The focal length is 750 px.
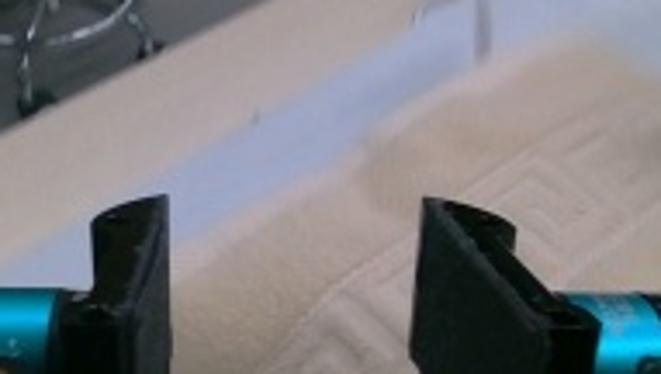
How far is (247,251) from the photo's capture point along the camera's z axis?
310 mm

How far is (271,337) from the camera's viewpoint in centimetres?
28.6

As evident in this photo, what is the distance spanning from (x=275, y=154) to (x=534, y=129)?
12.5 centimetres

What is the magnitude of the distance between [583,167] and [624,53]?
91 mm

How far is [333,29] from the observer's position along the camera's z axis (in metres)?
0.414

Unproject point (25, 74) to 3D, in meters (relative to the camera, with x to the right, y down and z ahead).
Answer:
(-0.490, -0.182, 1.163)

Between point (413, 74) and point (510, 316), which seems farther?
point (413, 74)

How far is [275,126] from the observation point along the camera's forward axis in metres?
0.356

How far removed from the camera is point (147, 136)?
349 millimetres

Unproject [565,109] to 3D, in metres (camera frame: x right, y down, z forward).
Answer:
(0.112, -0.037, 0.387)

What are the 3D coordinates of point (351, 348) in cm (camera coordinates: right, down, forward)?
(0.7, 6.1, 28.8)

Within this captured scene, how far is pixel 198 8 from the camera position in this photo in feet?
4.464

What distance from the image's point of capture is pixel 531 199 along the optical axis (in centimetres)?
34.7

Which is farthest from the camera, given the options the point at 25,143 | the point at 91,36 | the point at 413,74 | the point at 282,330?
the point at 91,36

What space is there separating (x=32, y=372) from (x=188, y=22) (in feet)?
4.352

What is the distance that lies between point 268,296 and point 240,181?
0.060 meters

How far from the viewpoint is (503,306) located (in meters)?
0.084

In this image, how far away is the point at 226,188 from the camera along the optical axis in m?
0.329

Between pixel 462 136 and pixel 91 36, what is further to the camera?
pixel 91 36

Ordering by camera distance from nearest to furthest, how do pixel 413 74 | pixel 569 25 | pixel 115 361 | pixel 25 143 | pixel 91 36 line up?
pixel 115 361, pixel 25 143, pixel 413 74, pixel 569 25, pixel 91 36

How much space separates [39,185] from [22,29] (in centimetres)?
104.9

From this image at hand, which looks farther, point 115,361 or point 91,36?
point 91,36

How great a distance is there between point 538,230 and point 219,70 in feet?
0.562
